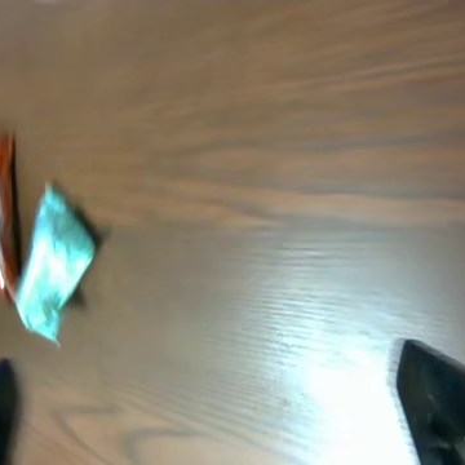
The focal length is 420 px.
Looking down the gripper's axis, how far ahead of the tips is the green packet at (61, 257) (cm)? ~23.2 cm
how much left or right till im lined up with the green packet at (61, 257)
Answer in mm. Left 113 mm
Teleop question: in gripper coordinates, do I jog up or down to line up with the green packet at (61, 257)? Down
